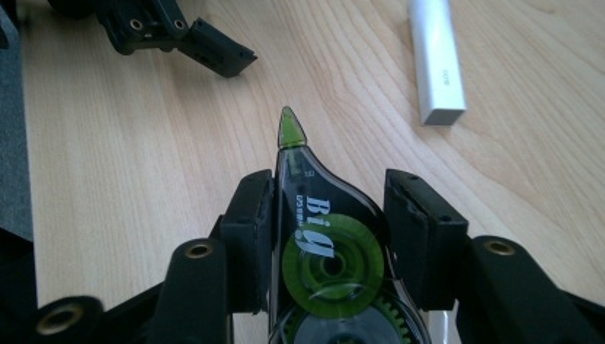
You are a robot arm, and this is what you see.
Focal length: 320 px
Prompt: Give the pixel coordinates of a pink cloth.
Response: pink cloth not found

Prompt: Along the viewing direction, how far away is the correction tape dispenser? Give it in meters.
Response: ~0.079 m

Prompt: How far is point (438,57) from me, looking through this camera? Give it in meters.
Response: ~0.181 m

